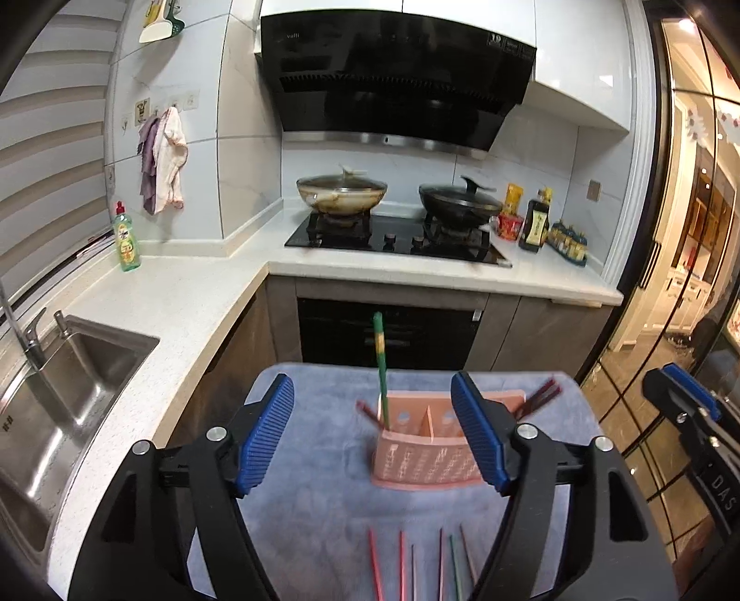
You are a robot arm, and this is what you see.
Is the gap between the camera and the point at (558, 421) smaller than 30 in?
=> Yes.
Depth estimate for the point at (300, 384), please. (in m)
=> 0.501 m.
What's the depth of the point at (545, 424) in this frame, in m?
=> 0.424 m.
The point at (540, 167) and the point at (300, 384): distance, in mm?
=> 1424 mm.
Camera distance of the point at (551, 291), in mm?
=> 808 mm.
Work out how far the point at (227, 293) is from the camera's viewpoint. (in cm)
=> 61.6 cm.
